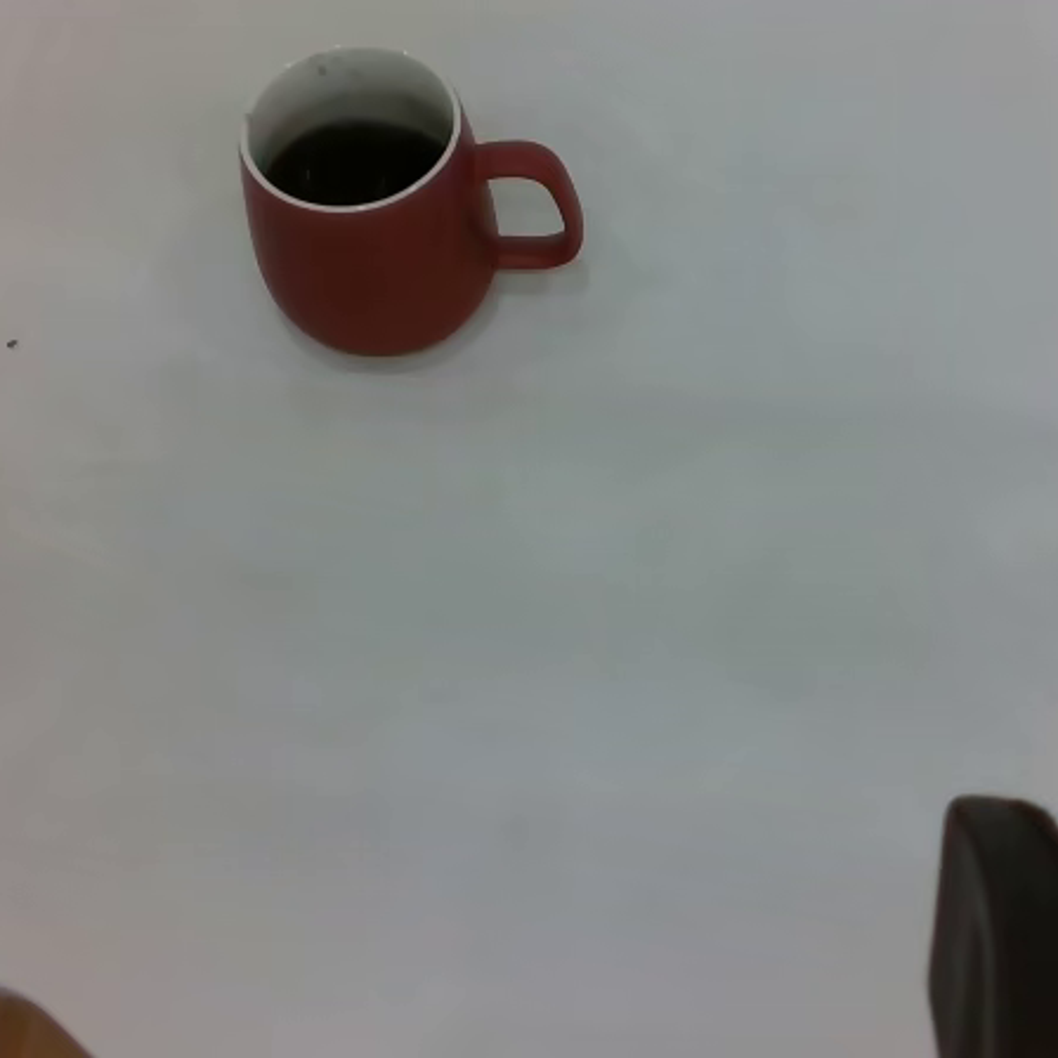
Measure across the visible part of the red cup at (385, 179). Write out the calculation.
Physical span ≈ 11.1 cm
Endpoints: (309, 57), (470, 315)
Span in pixels = √((470 - 309)² + (315 - 57)²) = 304 px
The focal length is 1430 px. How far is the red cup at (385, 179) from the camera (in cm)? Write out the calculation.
Depth = focal length · physical span / span in pixels = 1430 · 11.1 / 304 = 52.2 cm
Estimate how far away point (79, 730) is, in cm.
49.2
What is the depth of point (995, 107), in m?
0.632
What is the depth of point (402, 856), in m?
0.470
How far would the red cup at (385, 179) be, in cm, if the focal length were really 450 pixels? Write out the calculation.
Depth = focal length · physical span / span in pixels = 450 · 11.1 / 304 = 16.4 cm
